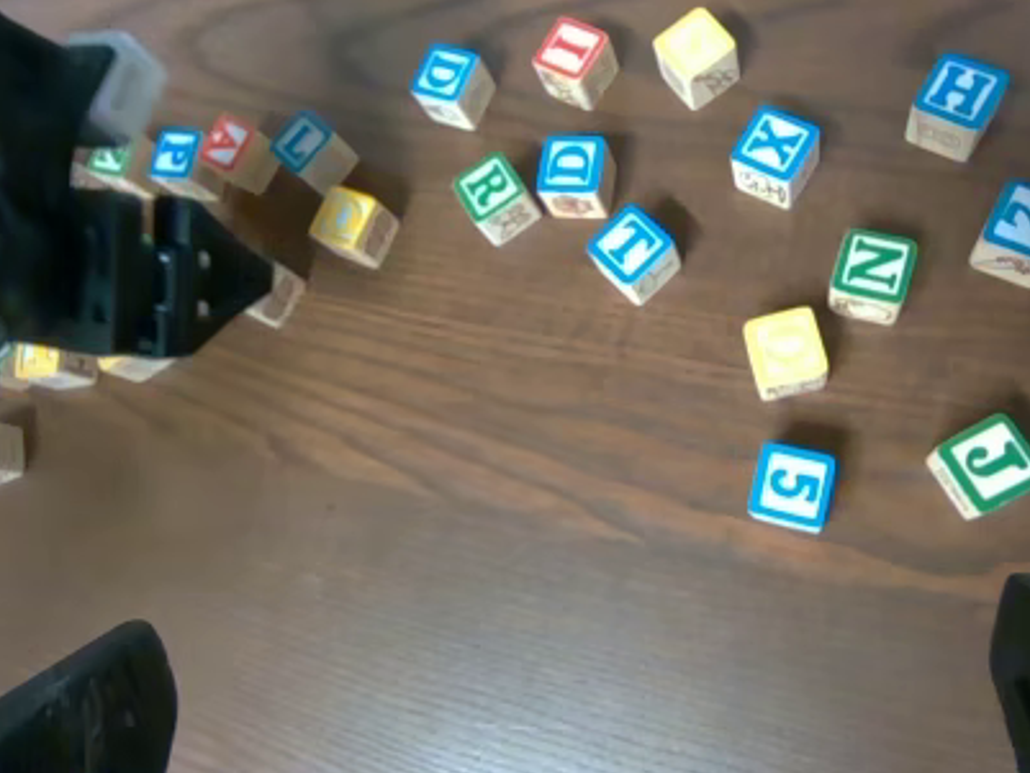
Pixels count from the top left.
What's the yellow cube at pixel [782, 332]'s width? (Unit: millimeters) 31 millimeters
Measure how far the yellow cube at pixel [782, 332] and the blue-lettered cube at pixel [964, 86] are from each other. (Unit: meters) 0.136 meters
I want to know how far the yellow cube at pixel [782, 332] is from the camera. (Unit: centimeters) 35.6 centimeters
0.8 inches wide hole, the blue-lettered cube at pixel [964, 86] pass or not no
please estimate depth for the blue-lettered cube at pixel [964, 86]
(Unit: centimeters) 36.3 centimeters
